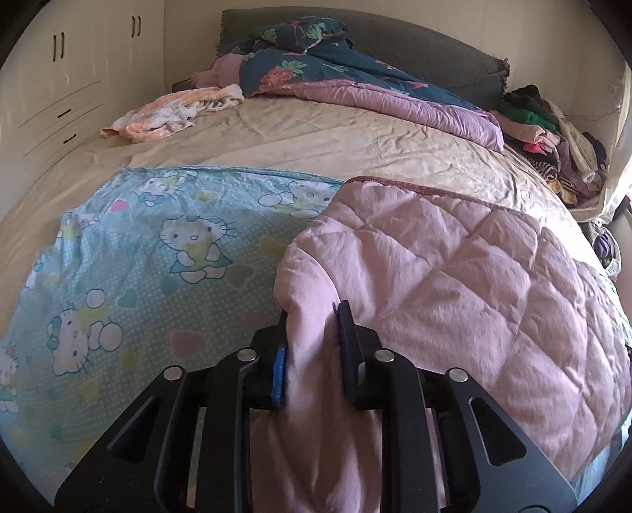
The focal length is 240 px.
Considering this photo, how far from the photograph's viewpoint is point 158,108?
0.580 m

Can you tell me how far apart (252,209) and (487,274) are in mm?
272

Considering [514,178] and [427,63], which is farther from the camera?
[427,63]

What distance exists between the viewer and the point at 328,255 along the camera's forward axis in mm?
145

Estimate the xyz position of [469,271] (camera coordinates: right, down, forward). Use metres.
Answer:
(0.103, 0.013, 0.139)

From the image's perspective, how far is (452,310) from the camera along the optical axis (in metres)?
0.115

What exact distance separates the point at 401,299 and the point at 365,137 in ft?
1.844

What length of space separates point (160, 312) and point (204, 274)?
0.198 feet

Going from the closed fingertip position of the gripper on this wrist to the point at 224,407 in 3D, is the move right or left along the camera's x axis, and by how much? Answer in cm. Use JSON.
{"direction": "left", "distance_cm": 2.4}

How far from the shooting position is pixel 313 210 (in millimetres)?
316

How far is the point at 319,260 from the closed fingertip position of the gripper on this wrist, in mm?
31

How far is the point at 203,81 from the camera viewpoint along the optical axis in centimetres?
101.0

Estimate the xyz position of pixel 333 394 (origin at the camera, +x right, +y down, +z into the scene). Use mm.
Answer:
(7, 52, 77)

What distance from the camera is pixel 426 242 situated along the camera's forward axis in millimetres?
170

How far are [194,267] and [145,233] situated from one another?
10.3 centimetres

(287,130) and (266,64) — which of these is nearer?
(287,130)

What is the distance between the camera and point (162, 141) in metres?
0.493

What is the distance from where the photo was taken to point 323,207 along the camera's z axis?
0.321 meters

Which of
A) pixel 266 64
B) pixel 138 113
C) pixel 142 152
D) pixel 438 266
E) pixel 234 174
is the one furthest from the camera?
pixel 266 64

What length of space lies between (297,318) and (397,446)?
0.217 feet

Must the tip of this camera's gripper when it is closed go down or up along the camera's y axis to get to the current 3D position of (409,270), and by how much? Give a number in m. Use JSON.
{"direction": "up", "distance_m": 0.023}

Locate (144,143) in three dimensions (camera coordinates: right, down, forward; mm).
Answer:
(-458, -291, 485)

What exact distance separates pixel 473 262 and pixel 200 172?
40.6 cm

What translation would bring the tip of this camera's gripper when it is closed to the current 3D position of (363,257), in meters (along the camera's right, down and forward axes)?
(0.031, -0.031, 0.022)

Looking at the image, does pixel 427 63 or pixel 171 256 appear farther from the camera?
pixel 427 63

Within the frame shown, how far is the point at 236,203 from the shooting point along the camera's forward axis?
315 millimetres

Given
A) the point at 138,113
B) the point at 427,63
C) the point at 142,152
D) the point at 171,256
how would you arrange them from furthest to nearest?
the point at 427,63, the point at 138,113, the point at 142,152, the point at 171,256
